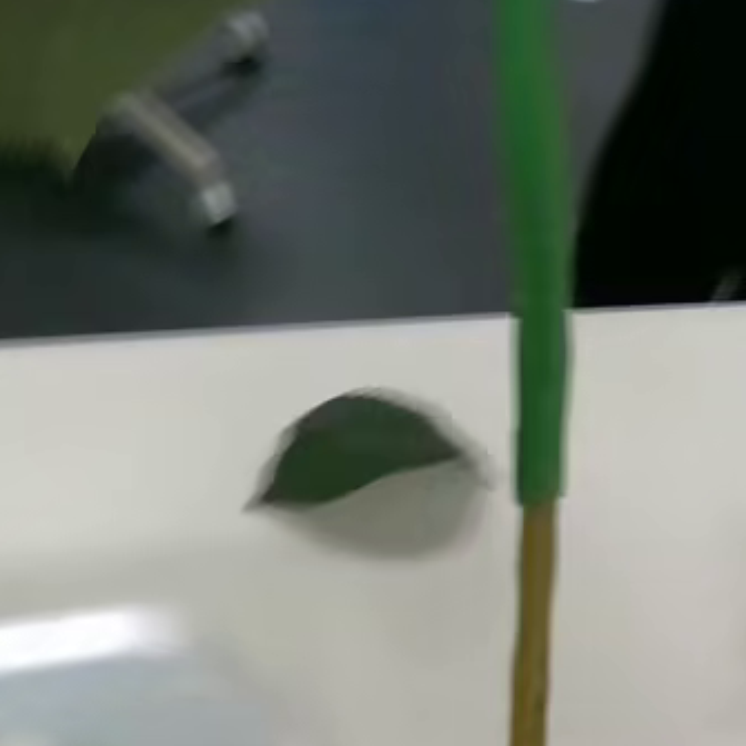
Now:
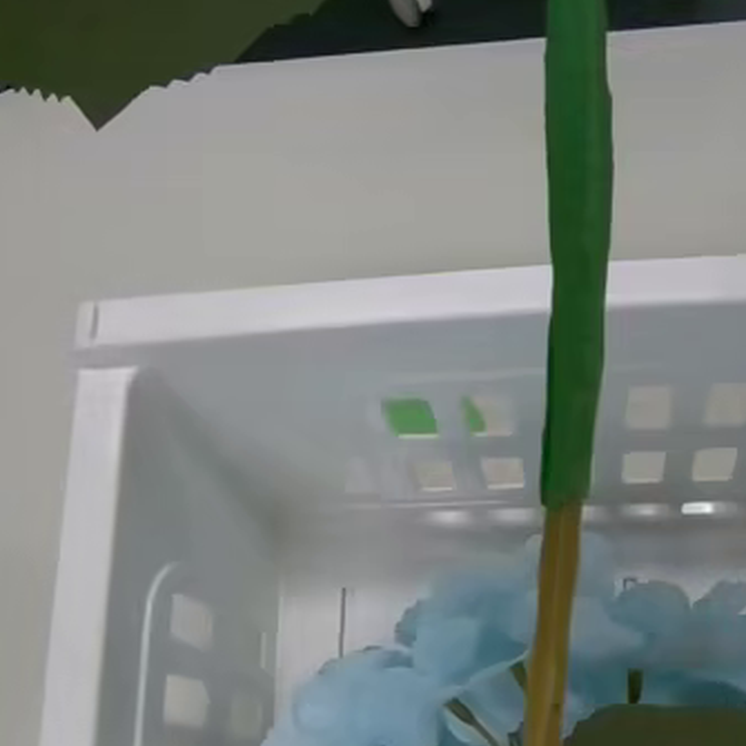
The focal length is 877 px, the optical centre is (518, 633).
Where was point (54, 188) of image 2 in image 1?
out of view
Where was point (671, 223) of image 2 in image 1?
[37, 532]
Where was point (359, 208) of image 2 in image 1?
out of view
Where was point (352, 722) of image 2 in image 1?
out of view
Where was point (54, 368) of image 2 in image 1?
out of view
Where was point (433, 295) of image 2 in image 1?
out of view
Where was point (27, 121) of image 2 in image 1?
out of view
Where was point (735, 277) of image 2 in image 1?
out of view
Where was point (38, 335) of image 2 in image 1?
out of view
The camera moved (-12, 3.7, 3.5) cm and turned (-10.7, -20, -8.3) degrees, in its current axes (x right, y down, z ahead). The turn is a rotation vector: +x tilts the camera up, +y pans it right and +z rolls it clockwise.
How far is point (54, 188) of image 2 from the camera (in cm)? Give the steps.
Match in image 1: out of view, so can't triangulate
Depth ≈ 40.1 cm
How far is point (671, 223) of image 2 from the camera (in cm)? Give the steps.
Match in image 1: (37, 532)
Lens distortion: small
With the camera's turn undone = (37, 532) rotated by (10.7, 20, 8.3) degrees = (400, 337)
Shift in x = 400 - 671 = -271 px
Pixels from centre = 400 - 518 = -118 px
Depth = (focal length × move right - pixels from centre × move ahead) / shift = (877 × (-12) - (-118) × 3.5) / (-271) = (-10524 - (-413)) / (-271) = -10111 / (-271) = 37.3 cm
